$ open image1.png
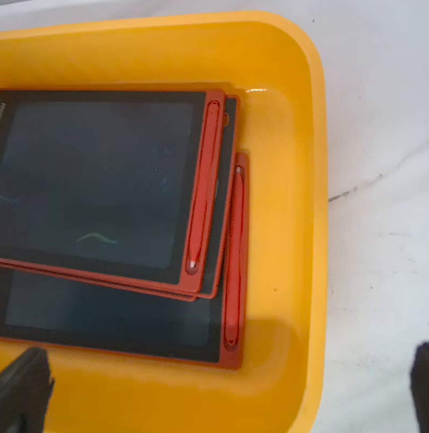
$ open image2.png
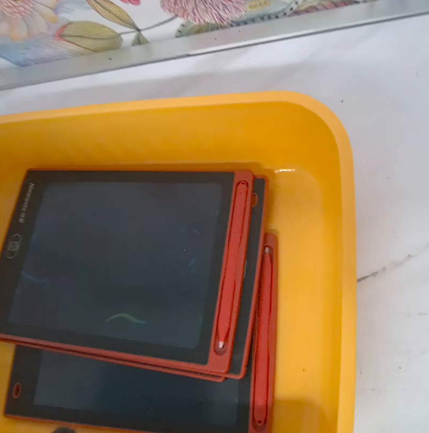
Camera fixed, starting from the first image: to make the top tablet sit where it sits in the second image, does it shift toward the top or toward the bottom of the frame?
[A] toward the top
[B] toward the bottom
B
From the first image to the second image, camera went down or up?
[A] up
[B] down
A
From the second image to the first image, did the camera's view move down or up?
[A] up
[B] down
B
